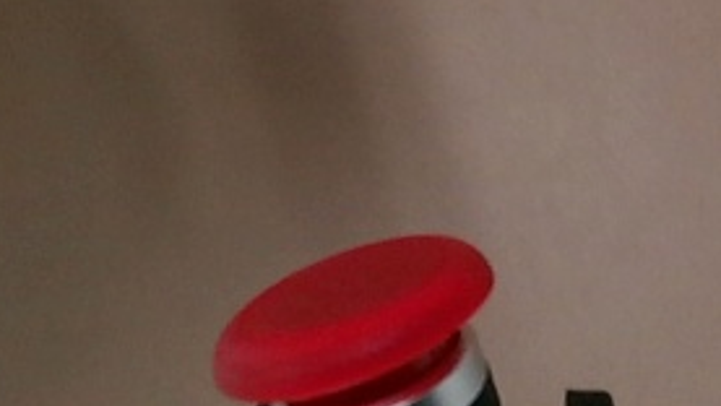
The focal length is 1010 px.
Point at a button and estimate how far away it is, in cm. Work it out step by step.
Location: (355, 316)
Opposite edges: (214, 368), (492, 271)
Span in the image = √((492 − 214)² + (368 − 271)²) = 294 px
True span ≈ 3.8 cm
Distance from the camera = focal length × true span ÷ span in the image = 1010 × 3.8 ÷ 294 = 13.1 cm
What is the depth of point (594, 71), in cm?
43.0
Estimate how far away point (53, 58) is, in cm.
41.4
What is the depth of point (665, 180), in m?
0.43
